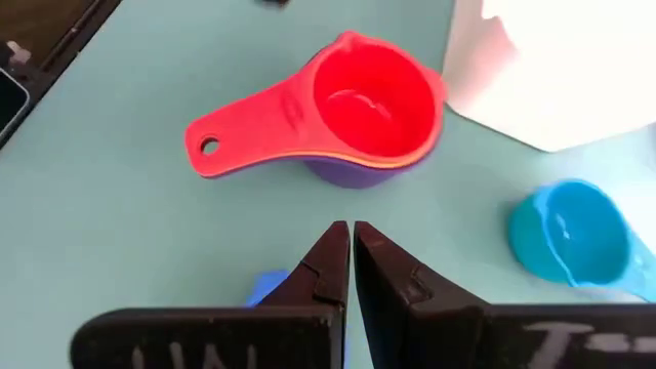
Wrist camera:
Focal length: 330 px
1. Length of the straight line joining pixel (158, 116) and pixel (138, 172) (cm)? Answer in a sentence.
It comes to 4 centimeters.
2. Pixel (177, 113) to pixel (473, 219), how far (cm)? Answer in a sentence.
My estimate is 22 centimeters.
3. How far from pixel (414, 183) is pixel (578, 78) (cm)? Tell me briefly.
Estimated: 12 centimeters.
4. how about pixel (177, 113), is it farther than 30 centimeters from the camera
No.
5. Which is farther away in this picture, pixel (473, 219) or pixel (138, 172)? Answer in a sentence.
Pixel (473, 219) is deeper.
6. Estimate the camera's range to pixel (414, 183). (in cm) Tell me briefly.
Approximately 24 centimeters.
